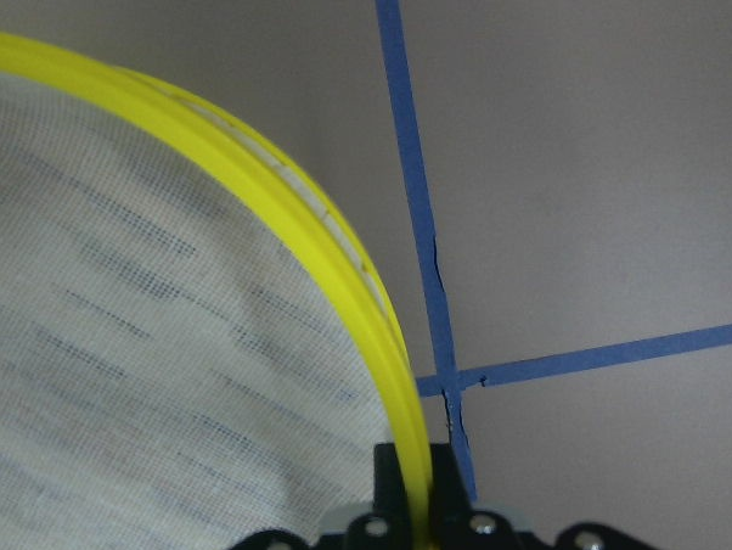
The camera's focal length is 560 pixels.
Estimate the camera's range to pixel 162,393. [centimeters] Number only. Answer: 16.8
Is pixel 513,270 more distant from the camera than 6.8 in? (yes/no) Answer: yes
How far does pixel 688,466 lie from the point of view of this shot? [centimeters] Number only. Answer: 27.5
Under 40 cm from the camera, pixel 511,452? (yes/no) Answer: yes
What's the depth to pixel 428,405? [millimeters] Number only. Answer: 263
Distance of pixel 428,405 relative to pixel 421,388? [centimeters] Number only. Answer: 0.9
